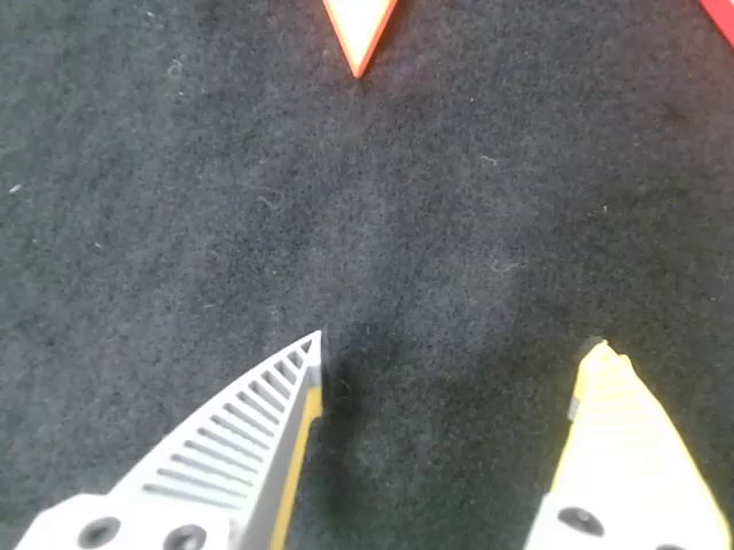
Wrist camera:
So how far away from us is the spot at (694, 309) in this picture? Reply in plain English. I'd estimate 139 mm.
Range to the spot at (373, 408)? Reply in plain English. Maybe 135 mm.
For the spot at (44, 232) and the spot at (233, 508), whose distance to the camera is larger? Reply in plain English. The spot at (44, 232) is the farther one.
